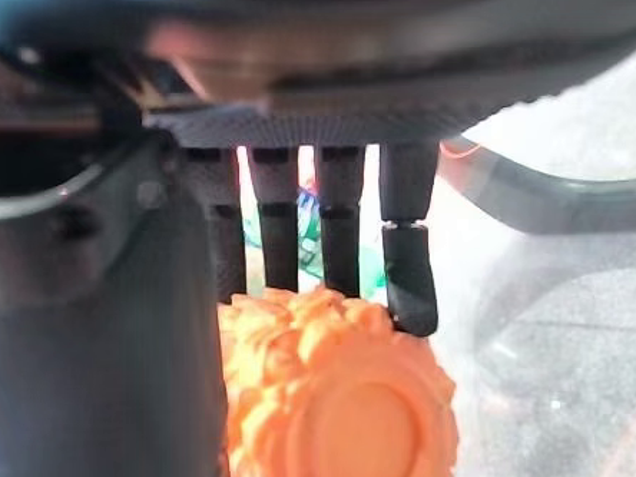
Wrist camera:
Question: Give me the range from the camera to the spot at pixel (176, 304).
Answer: about 6.4 centimetres

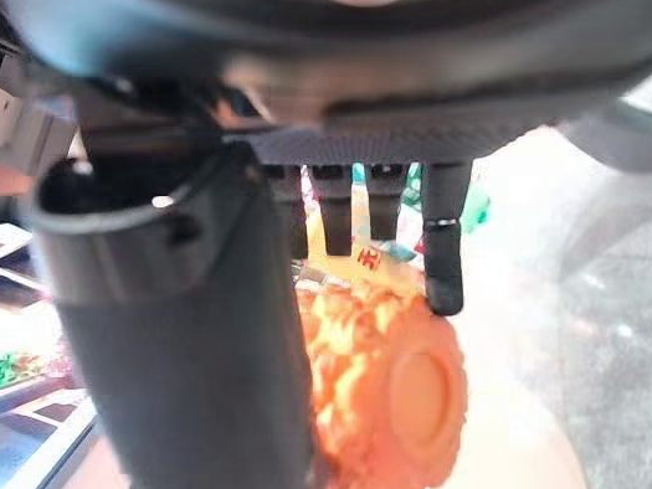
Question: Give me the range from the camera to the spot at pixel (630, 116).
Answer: about 52.2 centimetres

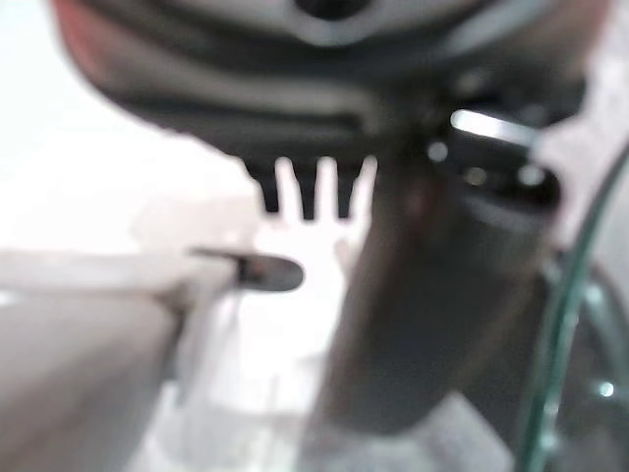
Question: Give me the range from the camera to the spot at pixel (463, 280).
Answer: about 5.7 centimetres

